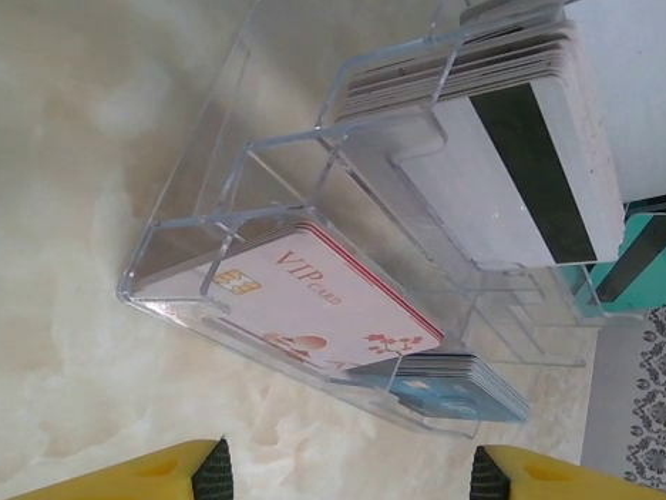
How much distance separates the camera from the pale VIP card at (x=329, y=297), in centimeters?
The camera is 15.4 centimeters from the pale VIP card at (x=329, y=297).
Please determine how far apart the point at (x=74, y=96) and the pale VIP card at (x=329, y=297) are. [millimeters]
The distance is about 80 millimeters.
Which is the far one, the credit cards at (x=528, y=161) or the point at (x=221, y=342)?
The point at (x=221, y=342) is further.
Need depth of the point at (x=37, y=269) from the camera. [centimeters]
About 13.2 centimeters from the camera.
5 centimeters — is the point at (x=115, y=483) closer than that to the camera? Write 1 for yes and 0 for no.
0
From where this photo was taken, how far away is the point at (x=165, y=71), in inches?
Maybe 6.0 inches.
